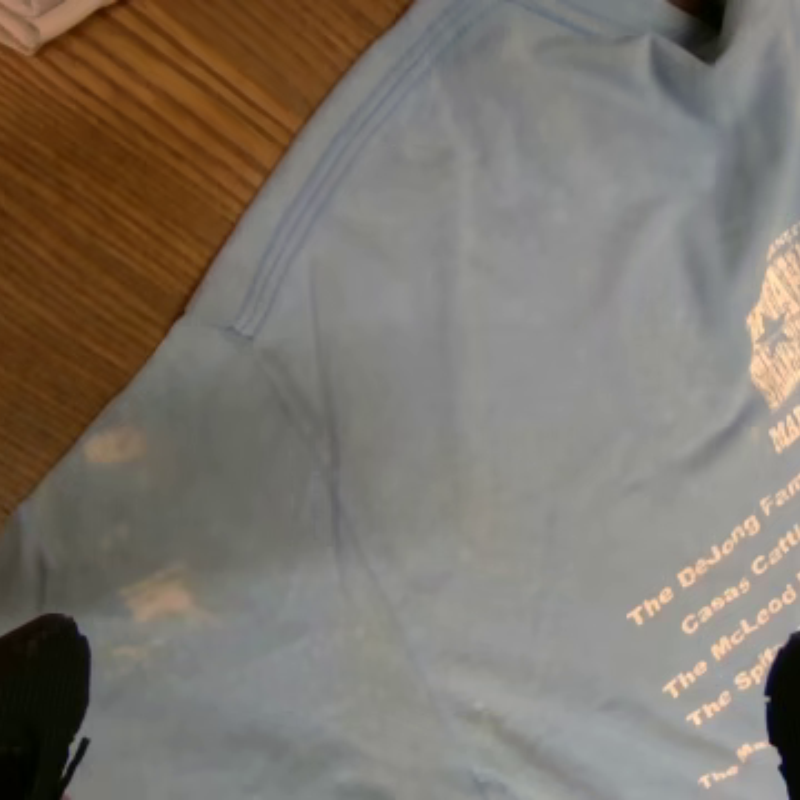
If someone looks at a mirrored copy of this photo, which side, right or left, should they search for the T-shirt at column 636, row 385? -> left
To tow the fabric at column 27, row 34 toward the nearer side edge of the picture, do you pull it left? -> yes
